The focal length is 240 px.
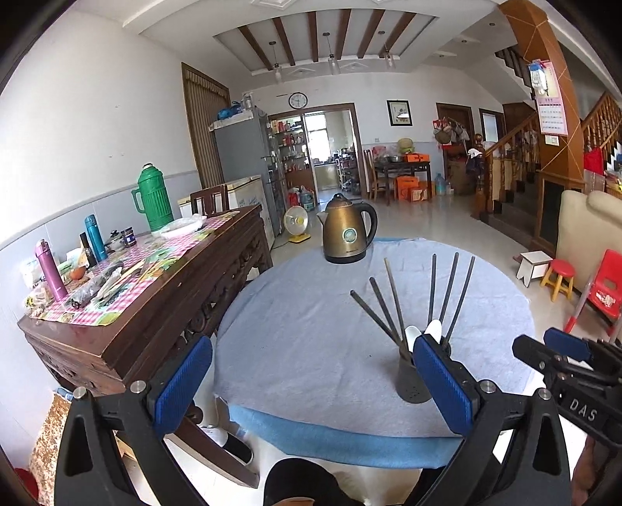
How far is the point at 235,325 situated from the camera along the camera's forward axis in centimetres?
60.8

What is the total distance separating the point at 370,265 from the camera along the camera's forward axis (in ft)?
2.597

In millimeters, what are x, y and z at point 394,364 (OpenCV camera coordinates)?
(161, 187, 411)

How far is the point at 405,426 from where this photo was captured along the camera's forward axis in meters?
0.288

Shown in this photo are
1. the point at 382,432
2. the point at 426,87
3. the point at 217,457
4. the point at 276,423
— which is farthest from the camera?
the point at 426,87

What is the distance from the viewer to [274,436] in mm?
319

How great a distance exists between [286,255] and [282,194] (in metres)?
1.537

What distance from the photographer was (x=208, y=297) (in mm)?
611

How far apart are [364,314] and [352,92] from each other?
4872mm

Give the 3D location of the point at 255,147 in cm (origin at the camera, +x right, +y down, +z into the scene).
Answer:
(-71.2, -155.5, 278.4)

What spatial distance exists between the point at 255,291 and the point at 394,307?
1.428ft

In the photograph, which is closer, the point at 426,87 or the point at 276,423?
the point at 276,423

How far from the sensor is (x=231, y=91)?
331.6 cm

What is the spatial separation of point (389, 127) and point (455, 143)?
5.242ft

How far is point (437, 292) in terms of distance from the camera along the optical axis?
0.583 metres

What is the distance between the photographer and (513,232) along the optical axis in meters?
2.015

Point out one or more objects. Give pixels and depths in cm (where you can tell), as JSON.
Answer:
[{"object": "bronze kettle", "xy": [347, 230], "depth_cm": 79.9}, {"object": "carved wooden sideboard", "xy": [156, 296], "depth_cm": 39.6}, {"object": "holder", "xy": [410, 380], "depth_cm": 30.4}, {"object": "chopsticks", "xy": [432, 290]}, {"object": "red chair", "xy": [603, 288]}]

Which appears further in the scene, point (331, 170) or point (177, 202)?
point (331, 170)
